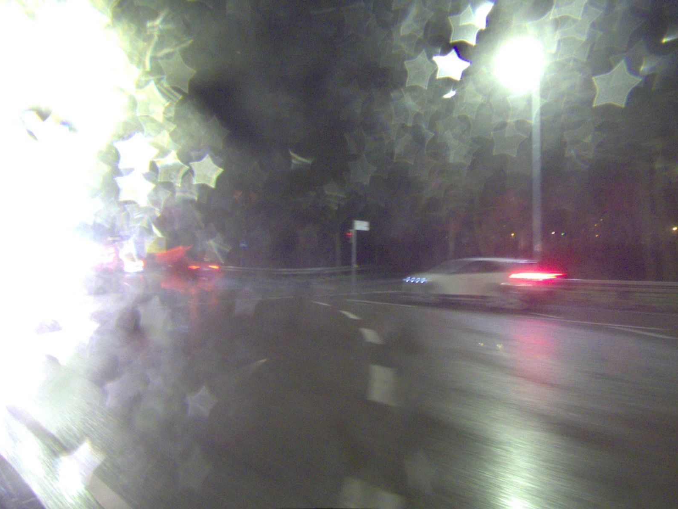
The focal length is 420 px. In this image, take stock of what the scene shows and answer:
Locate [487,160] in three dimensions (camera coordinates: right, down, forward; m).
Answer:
(8.95, -5.46, 25.66)

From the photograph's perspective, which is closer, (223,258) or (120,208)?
(120,208)

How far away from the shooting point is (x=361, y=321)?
978 cm

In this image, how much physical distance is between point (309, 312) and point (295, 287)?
12.3m

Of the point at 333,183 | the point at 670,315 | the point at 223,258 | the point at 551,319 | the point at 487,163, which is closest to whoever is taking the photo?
the point at 551,319

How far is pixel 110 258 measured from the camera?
179 feet

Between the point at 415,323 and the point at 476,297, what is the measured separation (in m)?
3.71

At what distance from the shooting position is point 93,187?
12941mm

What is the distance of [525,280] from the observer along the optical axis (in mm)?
11453

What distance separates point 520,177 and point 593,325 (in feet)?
78.3

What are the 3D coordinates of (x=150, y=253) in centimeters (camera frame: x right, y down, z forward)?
(-2565, -12, 5701)

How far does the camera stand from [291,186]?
92.3 feet

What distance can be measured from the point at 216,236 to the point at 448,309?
35206mm

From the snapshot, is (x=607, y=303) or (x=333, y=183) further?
(x=333, y=183)

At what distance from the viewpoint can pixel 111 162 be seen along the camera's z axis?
13047 millimetres

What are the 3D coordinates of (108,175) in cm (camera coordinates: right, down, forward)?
(-723, -239, 1307)

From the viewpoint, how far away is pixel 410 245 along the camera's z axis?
135 feet

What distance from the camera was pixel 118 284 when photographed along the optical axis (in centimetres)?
2028

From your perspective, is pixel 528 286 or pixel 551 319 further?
pixel 528 286

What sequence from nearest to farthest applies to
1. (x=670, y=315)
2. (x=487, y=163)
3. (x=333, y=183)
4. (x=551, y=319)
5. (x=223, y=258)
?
(x=551, y=319)
(x=670, y=315)
(x=487, y=163)
(x=333, y=183)
(x=223, y=258)

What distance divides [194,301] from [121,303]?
2281 millimetres

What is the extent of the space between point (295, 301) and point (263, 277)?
1467 cm

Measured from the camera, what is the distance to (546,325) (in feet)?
29.4
